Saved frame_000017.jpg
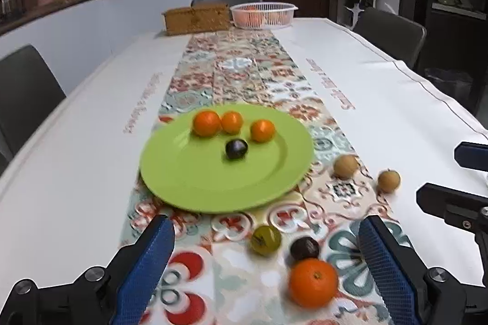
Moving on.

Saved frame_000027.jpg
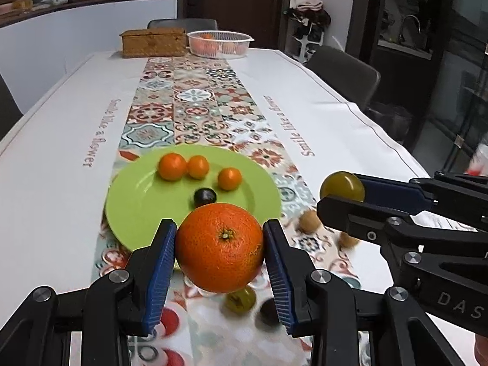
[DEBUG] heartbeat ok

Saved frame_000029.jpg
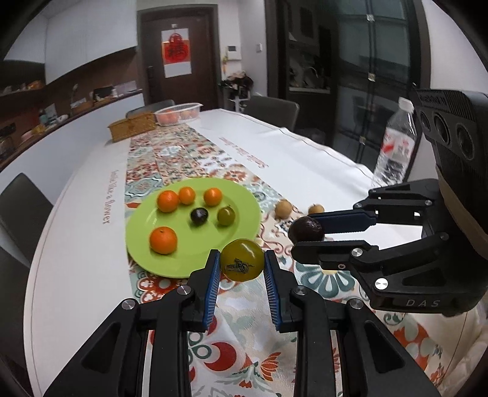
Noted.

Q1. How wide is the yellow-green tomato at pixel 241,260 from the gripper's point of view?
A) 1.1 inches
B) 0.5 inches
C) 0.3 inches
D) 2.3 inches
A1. A) 1.1 inches

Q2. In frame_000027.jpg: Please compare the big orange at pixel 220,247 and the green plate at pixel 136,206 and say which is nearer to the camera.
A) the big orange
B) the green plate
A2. A) the big orange

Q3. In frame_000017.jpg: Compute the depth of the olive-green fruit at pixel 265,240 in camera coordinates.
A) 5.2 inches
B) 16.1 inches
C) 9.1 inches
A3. C) 9.1 inches

